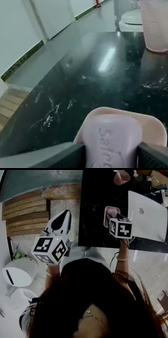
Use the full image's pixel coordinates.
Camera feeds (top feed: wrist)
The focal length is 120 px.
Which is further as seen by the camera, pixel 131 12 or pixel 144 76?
pixel 131 12

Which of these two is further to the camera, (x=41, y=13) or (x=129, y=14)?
(x=41, y=13)

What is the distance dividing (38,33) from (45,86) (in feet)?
6.608

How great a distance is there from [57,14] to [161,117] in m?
2.541

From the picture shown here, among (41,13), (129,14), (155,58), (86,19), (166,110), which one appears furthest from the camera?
(86,19)

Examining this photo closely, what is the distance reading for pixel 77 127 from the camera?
146mm

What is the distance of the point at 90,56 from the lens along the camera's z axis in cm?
25.5

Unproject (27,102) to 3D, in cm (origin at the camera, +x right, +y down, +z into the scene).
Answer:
(-9.7, 3.2, 20.7)

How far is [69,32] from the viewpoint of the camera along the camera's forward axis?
220.1 cm

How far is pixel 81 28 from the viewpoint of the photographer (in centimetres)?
221.0

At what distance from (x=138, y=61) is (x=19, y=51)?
6.165 feet

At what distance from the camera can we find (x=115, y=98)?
159mm

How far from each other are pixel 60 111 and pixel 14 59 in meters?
1.809

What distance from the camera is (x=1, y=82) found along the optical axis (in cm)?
150.3

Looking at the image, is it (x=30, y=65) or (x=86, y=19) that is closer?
(x=30, y=65)

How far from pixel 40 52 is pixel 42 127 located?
1912 millimetres

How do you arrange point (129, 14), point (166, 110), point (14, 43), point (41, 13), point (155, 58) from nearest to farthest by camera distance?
point (166, 110), point (155, 58), point (129, 14), point (14, 43), point (41, 13)

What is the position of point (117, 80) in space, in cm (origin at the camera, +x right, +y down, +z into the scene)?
(5.1, -0.6, 18.2)

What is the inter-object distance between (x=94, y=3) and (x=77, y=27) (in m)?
1.549

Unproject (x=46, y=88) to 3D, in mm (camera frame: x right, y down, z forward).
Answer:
(-67, 8, 220)

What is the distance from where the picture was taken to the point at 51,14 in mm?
2048

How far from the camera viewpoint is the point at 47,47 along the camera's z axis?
1984 millimetres

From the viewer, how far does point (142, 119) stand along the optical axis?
11.1 centimetres
